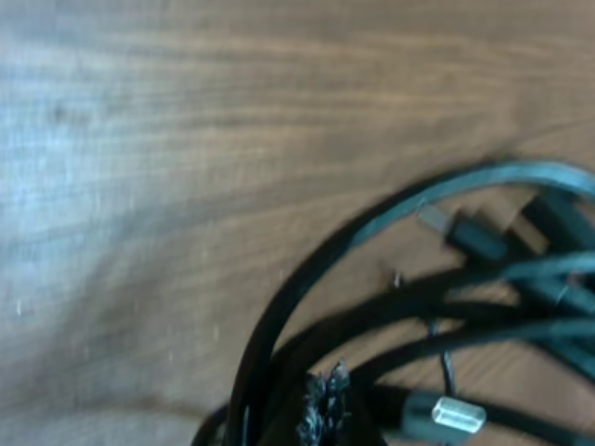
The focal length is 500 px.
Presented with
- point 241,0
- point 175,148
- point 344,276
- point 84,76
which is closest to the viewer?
point 84,76

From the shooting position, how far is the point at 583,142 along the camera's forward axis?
0.43m

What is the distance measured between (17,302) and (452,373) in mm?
253

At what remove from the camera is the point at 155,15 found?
0.21m

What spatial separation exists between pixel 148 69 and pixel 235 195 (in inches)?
2.57

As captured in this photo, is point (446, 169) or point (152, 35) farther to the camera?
point (446, 169)

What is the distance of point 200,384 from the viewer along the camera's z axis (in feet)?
0.72

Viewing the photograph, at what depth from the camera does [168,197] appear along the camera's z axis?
21.4 centimetres

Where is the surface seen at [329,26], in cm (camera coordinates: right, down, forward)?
(1.8, -10.7, 26.9)

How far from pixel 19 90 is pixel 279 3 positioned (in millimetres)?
129

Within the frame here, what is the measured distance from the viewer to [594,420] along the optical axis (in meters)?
0.43

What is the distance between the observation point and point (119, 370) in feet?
0.66

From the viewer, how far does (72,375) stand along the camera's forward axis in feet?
0.63

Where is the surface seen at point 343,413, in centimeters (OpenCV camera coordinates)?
(0.7, 2.9, 7.5)

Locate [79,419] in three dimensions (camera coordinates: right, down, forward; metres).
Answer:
(-0.082, 0.075, 0.191)

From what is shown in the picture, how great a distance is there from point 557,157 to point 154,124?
1.122ft

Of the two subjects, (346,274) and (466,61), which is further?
(466,61)

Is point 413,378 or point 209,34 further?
point 413,378

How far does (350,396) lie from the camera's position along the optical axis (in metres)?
0.08

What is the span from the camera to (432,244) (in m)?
0.31

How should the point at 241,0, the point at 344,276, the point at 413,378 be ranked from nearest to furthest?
the point at 241,0 < the point at 344,276 < the point at 413,378

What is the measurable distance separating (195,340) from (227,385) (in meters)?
0.03

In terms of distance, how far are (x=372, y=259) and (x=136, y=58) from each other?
0.16m
